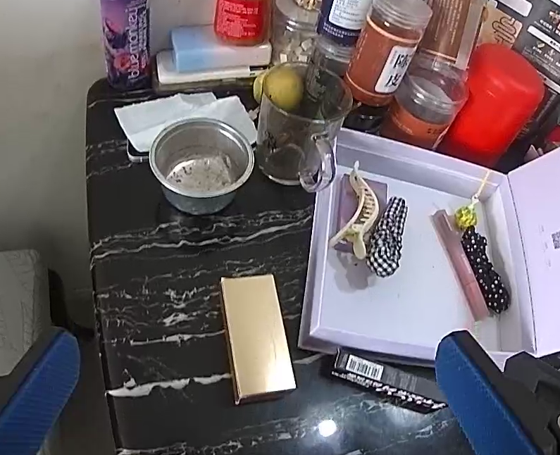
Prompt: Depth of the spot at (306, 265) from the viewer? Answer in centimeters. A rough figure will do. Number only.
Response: 42

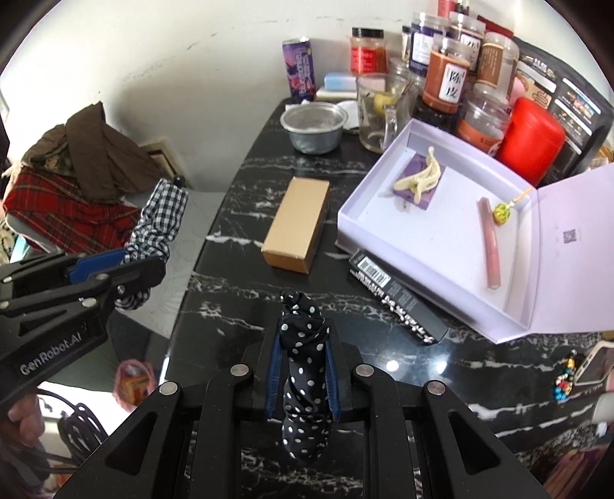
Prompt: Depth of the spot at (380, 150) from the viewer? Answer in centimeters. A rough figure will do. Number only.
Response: 31

